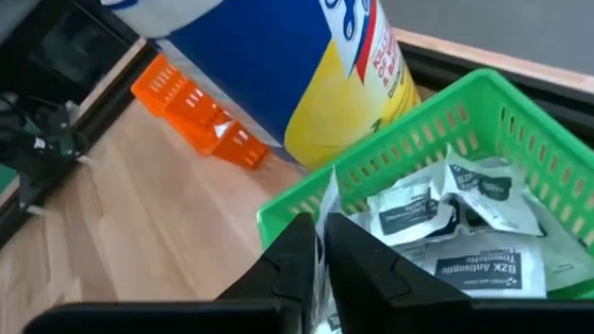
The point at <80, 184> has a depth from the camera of 496 mm.
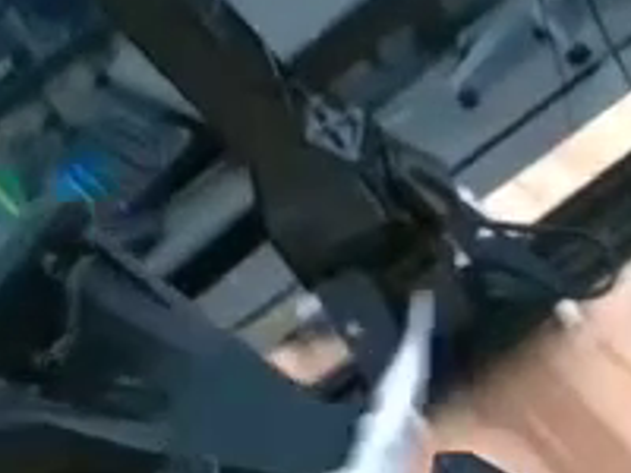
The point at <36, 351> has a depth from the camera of 182 mm.
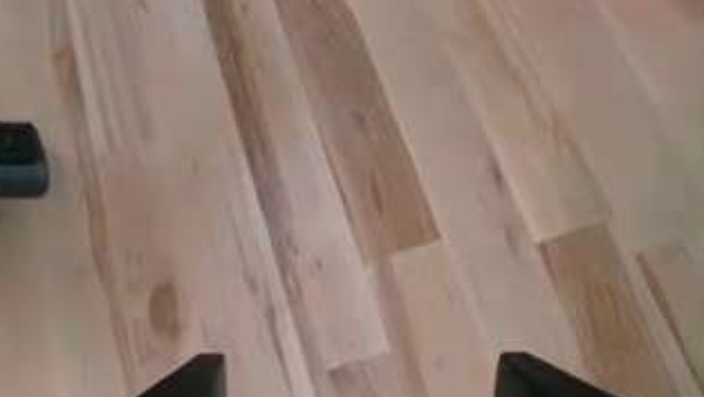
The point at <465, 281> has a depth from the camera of 378 mm.
